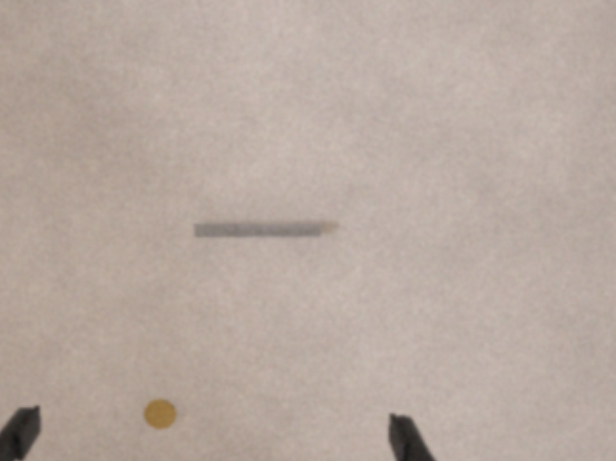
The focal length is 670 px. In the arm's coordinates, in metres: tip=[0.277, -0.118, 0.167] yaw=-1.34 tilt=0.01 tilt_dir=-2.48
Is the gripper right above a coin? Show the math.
Coin: pixel (159, 414)
Spot straight below the gripper: (236, 218)
Gap right in the image ≈ -0.050 m
Gap up in the image ≈ -0.135 m
Image right, in the arm's axes = (cos(yaw), sin(yaw)) = (cos(-1.34), sin(-1.34)) = (0.229, -0.973)
Image up, in the arm's axes = (-sin(yaw), cos(yaw)) = (0.973, 0.229)
Move = gap right × image right + gap up × image up = -0.050 × (0.229, -0.973) + (-0.135) × (0.973, 0.229) = (-0.143, 0.018) m
New position = tip + move = (0.277, -0.118) + (-0.143, 0.018) = (0.134, -0.100) m
Length of the move = √((-0.143)² + 0.018²) = 0.144 m
Lined up (within 0.02 m)? 0.144 ≥ 0.02, so no
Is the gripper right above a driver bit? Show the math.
Driver bit: pixel (257, 230)
Spot straight below the gripper: (236, 218)
Gap right in the image ≈ 0.013 m
Gap up in the image ≈ -0.006 m
Image right, in the arm's axes = (cos(yaw), sin(yaw)) = (cos(-1.34), sin(-1.34)) = (0.229, -0.973)
Image up, in the arm's axes = (-sin(yaw), cos(yaw)) = (0.973, 0.229)
Move = gap right × image right + gap up × image up = 0.013 × (0.229, -0.973) + (-0.006) × (0.973, 0.229) = (-0.003, -0.014) m
New position = tip + move = (0.277, -0.118) + (-0.003, -0.014) = (0.274, -0.132) m
Length of the move = √((-0.003)² + (-0.014)²) = 0.014 m
Lined up (within 0.02 m)? 0.014 < 0.02, so yes
